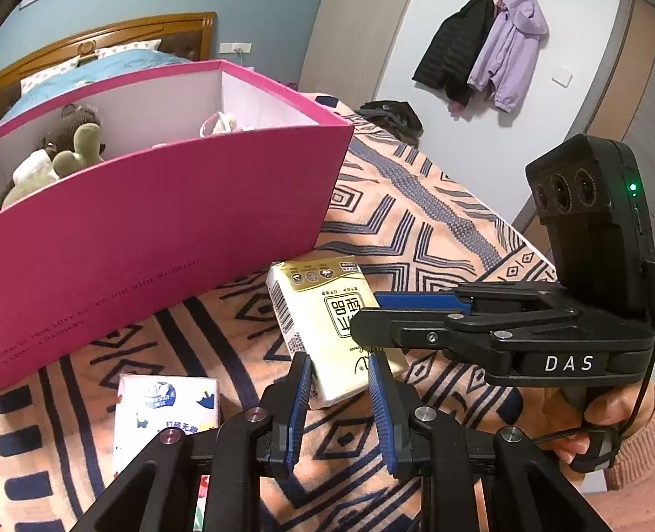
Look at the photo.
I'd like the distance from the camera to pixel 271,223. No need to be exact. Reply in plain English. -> Along the camera's viewing axis, pixel 271,223 is 7 inches out.
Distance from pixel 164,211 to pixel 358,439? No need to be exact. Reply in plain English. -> Pixel 358,439 and pixel 164,211 are 6 inches apart.
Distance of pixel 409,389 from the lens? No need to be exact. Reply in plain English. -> Along the camera's viewing axis, pixel 409,389 is 3 inches out.
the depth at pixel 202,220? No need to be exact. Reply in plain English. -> Seen from the camera, pixel 202,220 lies at a depth of 5 inches.
